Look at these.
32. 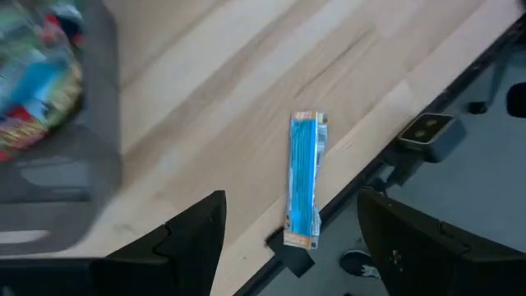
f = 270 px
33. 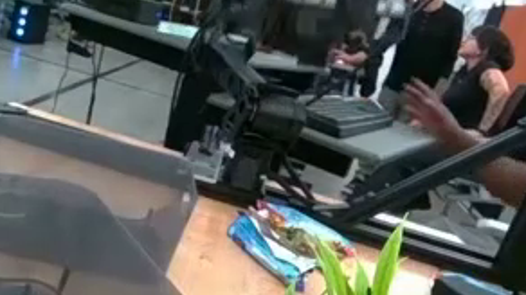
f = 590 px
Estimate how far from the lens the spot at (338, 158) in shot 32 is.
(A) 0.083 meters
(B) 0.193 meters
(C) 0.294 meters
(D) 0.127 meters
C
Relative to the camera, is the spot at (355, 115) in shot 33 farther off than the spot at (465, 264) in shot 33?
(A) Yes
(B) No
A
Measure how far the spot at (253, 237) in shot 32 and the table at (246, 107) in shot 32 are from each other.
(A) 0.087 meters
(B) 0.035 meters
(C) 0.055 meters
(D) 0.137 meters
D
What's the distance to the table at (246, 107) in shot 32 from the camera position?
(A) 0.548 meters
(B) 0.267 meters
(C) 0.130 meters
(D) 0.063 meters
B
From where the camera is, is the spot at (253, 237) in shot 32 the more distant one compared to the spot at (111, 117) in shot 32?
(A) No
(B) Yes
B
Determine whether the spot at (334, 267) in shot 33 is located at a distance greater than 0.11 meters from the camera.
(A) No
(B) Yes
B
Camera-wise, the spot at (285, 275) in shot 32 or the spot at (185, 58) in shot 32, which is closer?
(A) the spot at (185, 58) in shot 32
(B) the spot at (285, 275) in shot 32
A
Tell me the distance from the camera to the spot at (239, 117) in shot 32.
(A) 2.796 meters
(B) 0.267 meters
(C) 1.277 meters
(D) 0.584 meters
B
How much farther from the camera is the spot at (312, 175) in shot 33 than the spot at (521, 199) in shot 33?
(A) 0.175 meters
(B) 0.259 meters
B
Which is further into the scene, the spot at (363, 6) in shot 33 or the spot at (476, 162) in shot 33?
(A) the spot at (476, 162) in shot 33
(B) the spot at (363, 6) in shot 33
A
